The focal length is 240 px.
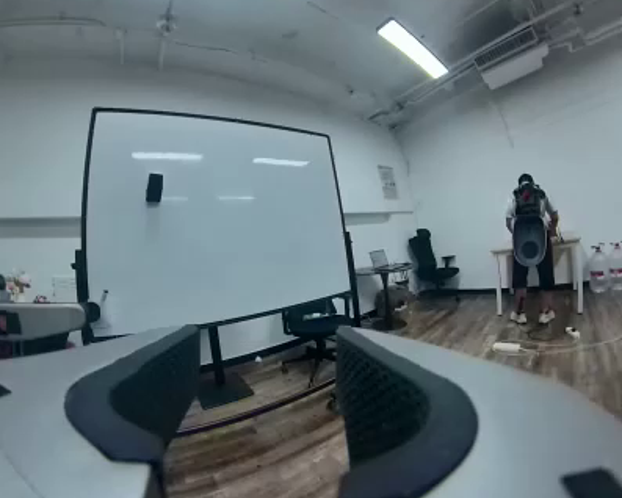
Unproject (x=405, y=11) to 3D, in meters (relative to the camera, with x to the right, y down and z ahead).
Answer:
(1.287, -2.717, 1.964)

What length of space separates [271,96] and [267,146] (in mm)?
2190

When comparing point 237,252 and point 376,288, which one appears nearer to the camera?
point 237,252

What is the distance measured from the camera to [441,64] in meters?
2.25

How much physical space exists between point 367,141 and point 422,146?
1253 millimetres

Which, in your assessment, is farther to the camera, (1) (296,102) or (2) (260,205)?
(1) (296,102)

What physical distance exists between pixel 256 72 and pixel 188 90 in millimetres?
893

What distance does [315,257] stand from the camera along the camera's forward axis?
1.24 metres

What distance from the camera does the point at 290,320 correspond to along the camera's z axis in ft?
7.83

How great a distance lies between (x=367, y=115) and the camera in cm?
379.7

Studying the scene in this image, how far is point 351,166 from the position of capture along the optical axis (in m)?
3.49

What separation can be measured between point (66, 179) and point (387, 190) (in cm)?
441.1

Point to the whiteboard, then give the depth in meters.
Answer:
[210,223], 0.921 meters

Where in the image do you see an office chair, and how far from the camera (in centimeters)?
(311, 323), 217.7 centimeters

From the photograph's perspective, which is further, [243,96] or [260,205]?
[243,96]

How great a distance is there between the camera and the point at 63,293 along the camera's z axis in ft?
4.17

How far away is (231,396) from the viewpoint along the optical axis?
68.97 inches

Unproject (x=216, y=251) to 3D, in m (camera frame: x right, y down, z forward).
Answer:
(-0.387, 0.017, 0.933)

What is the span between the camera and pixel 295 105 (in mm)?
2922

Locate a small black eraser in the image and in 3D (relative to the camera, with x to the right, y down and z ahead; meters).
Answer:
(154, 187), at (-0.591, -0.225, 0.748)
